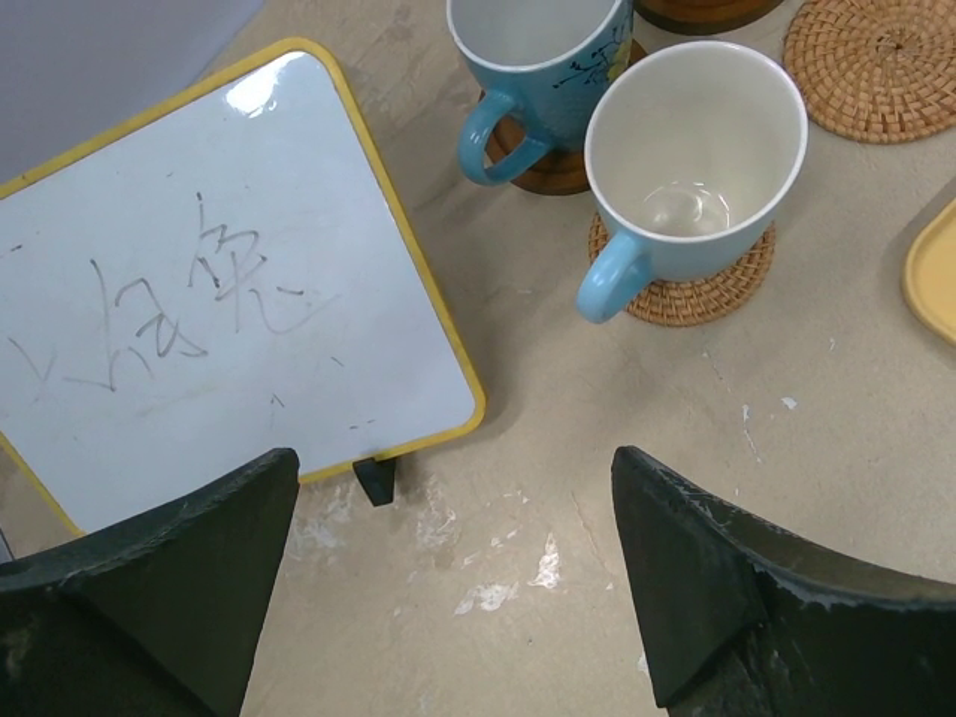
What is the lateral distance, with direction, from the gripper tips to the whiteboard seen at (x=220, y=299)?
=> The lateral shift required before the jaws line up with the whiteboard seen at (x=220, y=299) is 13.2 cm to the left.
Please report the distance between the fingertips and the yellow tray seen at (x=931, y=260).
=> The separation between the fingertips and the yellow tray seen at (x=931, y=260) measures 28.0 cm.
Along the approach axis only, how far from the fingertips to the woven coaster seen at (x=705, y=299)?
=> Ignoring sideways offset, the woven coaster seen at (x=705, y=299) is ahead of the fingertips along the tool axis by 15.6 cm.
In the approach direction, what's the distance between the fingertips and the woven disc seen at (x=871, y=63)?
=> The approach-axis offset between the TCP and the woven disc seen at (x=871, y=63) is 24.3 cm.
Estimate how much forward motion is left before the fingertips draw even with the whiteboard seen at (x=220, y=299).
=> The whiteboard seen at (x=220, y=299) lies ahead of the gripper tips, along the gripper axis, by 15.2 cm.
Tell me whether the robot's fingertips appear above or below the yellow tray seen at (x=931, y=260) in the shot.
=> The robot's fingertips appear below the yellow tray seen at (x=931, y=260) in the shot.
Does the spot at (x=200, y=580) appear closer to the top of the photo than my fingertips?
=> No.
